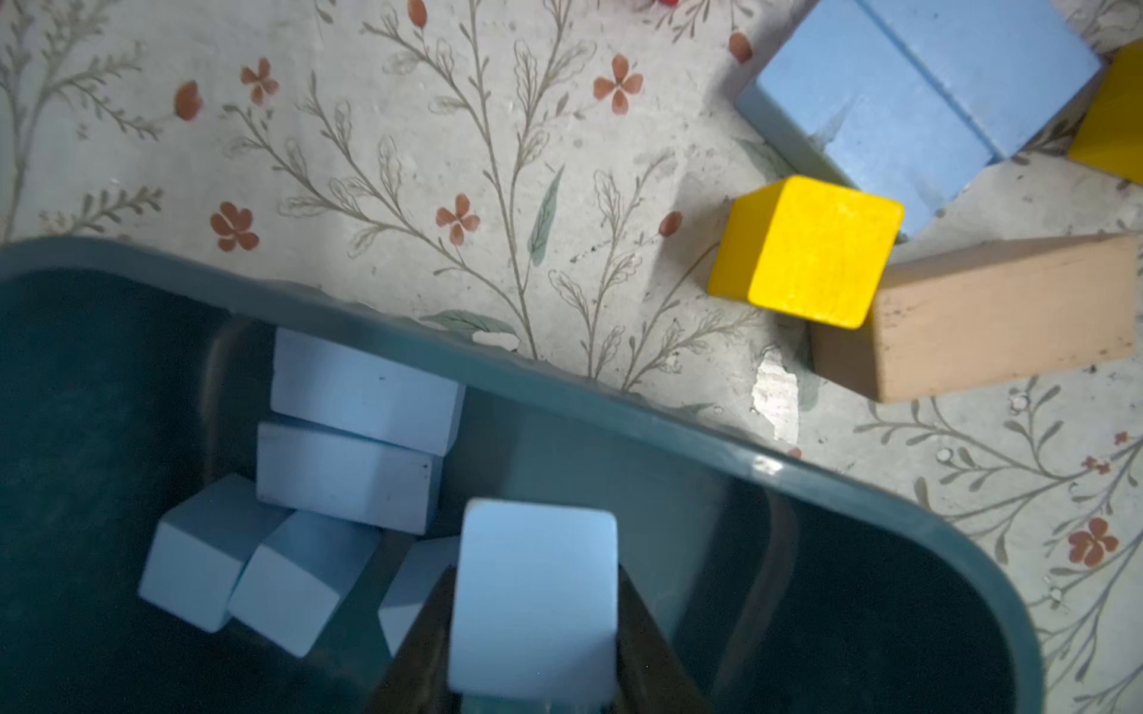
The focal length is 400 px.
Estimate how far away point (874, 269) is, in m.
0.10
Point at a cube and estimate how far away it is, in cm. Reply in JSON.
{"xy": [811, 234], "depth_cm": 9.6}
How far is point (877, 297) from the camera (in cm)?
9.8
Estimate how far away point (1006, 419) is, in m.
0.12
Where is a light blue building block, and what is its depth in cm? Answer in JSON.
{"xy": [212, 531], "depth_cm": 12.6}
